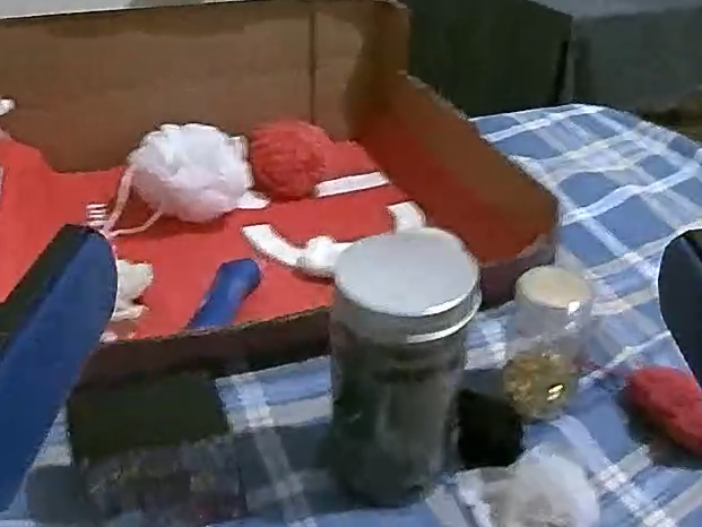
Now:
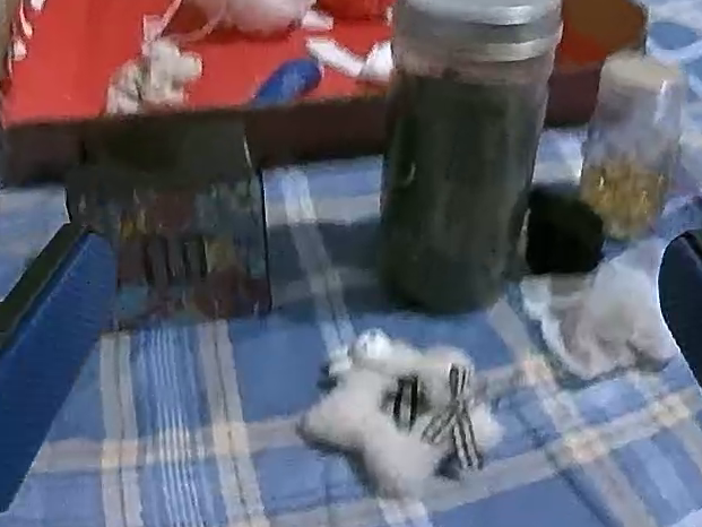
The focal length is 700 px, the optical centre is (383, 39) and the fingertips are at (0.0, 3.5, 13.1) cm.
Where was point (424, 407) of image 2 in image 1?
out of view
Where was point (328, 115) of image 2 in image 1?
[275, 329]
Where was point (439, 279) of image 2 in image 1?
[385, 484]
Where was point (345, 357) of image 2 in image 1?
out of view
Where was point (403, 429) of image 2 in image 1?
out of view
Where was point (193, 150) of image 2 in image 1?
[175, 419]
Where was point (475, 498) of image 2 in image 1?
out of view
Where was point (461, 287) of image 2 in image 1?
[405, 486]
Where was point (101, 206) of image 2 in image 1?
[102, 462]
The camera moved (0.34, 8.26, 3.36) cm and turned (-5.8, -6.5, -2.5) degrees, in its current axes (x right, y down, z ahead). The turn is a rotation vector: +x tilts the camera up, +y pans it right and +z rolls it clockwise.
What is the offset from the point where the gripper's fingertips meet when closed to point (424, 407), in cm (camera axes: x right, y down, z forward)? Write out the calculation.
Match in image 1: out of view, so can't triangulate
Depth by eye ≈ 20.6 cm
Right of the camera ≈ 1.3 cm
Down from the camera ≈ 12.0 cm
Offset = (right, down, depth) - fingertips = (1.3, 12.0, 20.6) - (0.0, 3.5, 13.1) = (1.3, 8.5, 7.5) cm
If I closed now, would that point be between the fingertips? no
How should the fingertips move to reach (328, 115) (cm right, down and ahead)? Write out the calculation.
Match in image 1: (275, 329)
Lens distortion: too large to triangulate
Depth by eye ≈ 33.8 cm
Right of the camera = (x - centre x) * depth / focal length = (328 - 383) * 33.8 / 700 = -2.7 cm
Down from the camera = (y - centre y) * depth / focal length = (115 - 39) * 33.8 / 700 = 3.7 cm
Offset = (right, down, depth) - fingertips = (-2.7, 3.7, 33.8) - (0.0, 3.5, 13.1) = (-2.7, 0.2, 20.7) cm
If I closed now, would that point be between the fingertips? no
